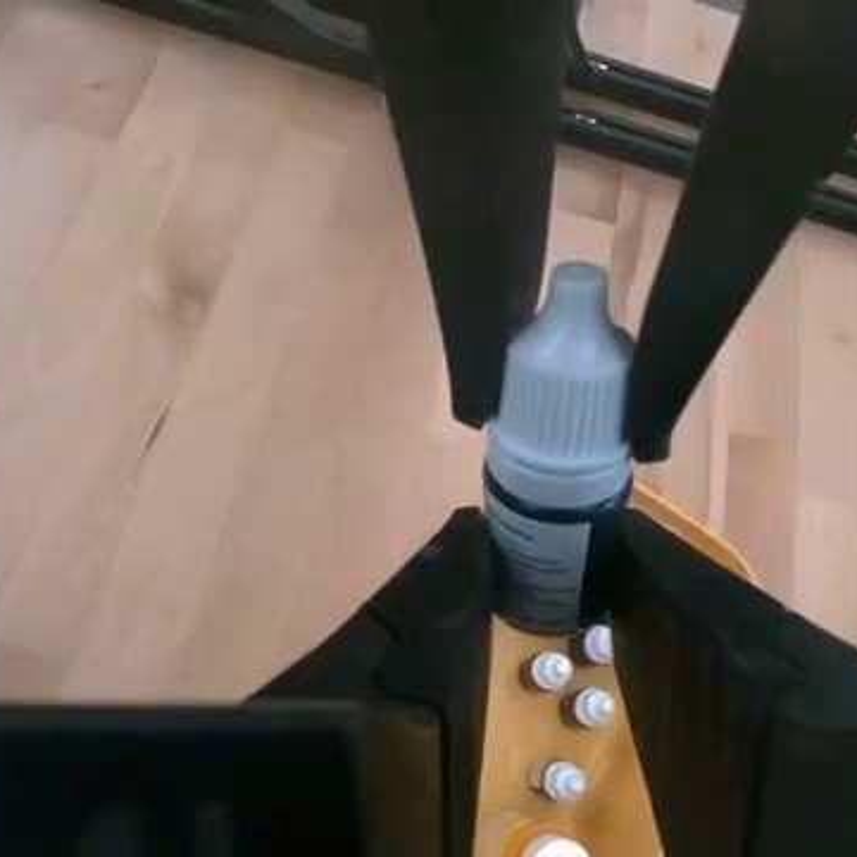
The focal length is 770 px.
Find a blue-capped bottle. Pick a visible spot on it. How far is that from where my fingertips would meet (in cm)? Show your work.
Where the fingertips would meet: pixel (533, 558), depth ≈ 10.9 cm
Blue-capped bottle: pixel (560, 455), depth ≈ 8.7 cm
Ahead = object depth − fingertip depth = 8.7 − 10.9 = -2.2 cm
Right of the fingertips ≈ 0.1 cm
Down from the fingertips ≈ -1.5 cm
Distance = √(ahead² + right² + down²) = √((-2.2)² + 0.1² + (-1.5)²) = 2.7 cm
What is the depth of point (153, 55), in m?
0.52
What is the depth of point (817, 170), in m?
0.07
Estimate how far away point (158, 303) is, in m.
0.45
